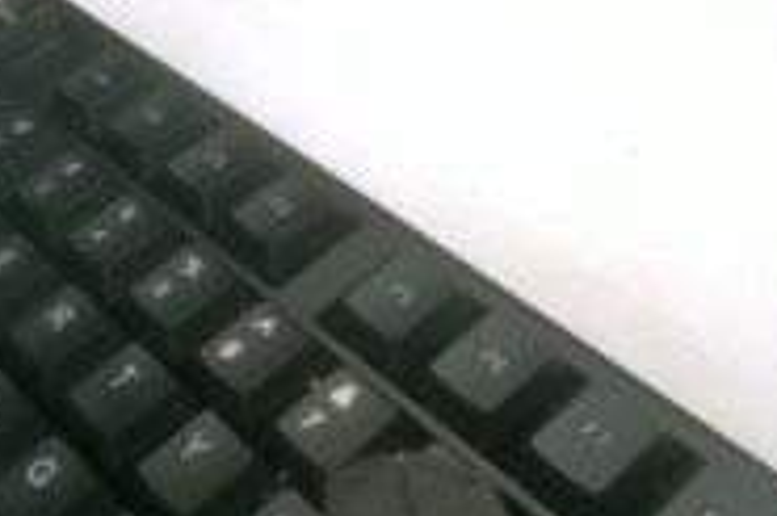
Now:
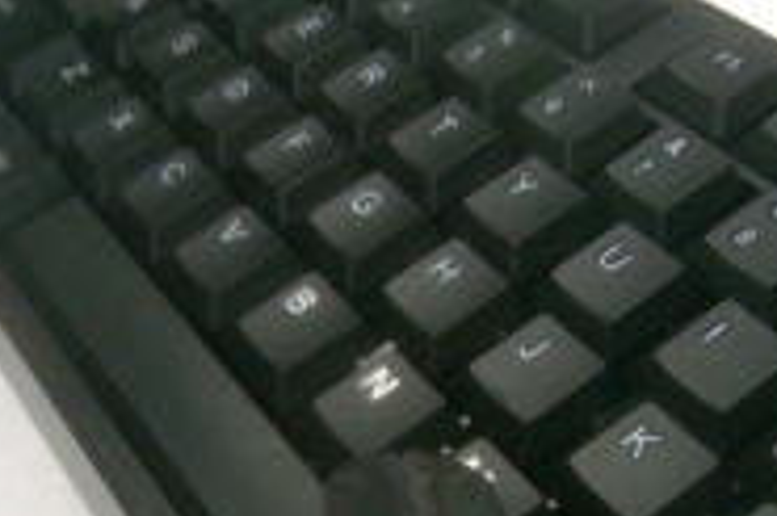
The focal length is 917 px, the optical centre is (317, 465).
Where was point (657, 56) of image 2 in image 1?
[342, 282]
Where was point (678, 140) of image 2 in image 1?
[348, 387]
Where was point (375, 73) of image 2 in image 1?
[64, 314]
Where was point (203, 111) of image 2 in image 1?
out of view
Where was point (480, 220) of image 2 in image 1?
[151, 488]
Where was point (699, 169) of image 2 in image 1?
[366, 421]
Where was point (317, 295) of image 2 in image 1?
out of view
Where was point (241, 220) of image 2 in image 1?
out of view
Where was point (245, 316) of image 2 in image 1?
out of view
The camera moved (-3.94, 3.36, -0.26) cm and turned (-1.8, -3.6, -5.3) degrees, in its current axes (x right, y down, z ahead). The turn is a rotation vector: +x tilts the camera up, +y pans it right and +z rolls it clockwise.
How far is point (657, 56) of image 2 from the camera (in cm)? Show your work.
Match in image 1: (342, 282)
Lens distortion: small
With the camera's turn undone = (342, 282) rotated by (1.8, 3.6, 5.3) degrees = (418, 257)
Shift in x = 418 - 657 = -239 px
Pixels from centre = 418 - 317 = 101 px
Depth = (focal length * move right - pixels from centre * move ahead) / shift = (917 * (-3.94) - 101 * (-0.26)) / (-239) = (-3612.98 - (-26.26)) / (-239) = -3586.72 / (-239) = 15.0 cm
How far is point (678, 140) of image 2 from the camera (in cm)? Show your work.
Match in image 1: (348, 387)
Lens distortion: small
With the camera's turn undone = (348, 387) rotated by (1.8, 3.6, 5.3) degrees = (414, 363)
Shift in x = 414 - 678 = -264 px
Pixels from centre = 414 - 317 = 97 px
Depth = (focal length * move right - pixels from centre * move ahead) / shift = (917 * (-3.94) - 97 * (-0.26)) / (-264) = (-3612.98 - (-25.22)) / (-264) = -3587.76 / (-264) = 13.6 cm
